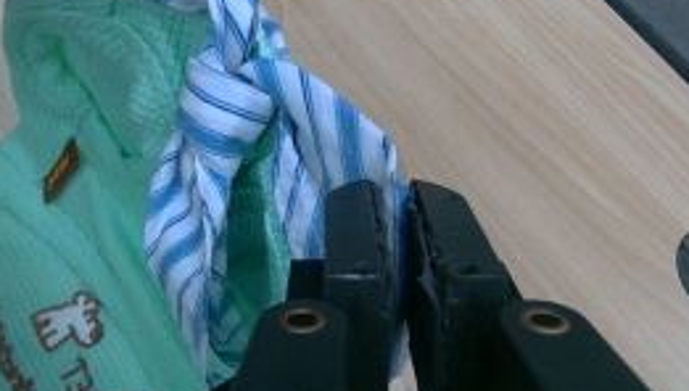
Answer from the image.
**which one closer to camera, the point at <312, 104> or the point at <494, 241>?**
the point at <312, 104>

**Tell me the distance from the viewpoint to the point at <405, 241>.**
around 9.4 centimeters

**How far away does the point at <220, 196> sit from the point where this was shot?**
around 9.8 centimeters

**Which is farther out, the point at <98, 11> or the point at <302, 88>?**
the point at <98, 11>

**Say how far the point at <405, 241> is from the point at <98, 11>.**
around 8.9 centimeters

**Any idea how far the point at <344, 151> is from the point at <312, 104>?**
around 1.0 centimeters

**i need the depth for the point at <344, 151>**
around 9.4 centimeters

